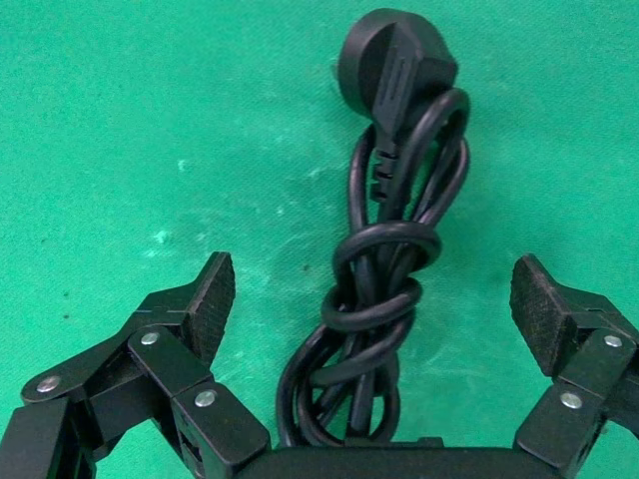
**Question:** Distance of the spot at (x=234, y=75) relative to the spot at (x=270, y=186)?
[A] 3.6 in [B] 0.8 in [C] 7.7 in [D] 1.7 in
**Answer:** [D] 1.7 in

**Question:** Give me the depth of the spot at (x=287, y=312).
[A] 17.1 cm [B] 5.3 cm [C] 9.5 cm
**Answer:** [A] 17.1 cm

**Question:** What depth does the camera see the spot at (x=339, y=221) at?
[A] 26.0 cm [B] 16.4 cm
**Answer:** [B] 16.4 cm

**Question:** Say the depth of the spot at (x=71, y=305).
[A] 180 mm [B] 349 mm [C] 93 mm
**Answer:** [A] 180 mm

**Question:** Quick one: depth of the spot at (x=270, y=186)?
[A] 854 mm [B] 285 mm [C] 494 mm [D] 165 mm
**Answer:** [D] 165 mm

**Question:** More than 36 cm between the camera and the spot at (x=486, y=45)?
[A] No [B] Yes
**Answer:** [A] No

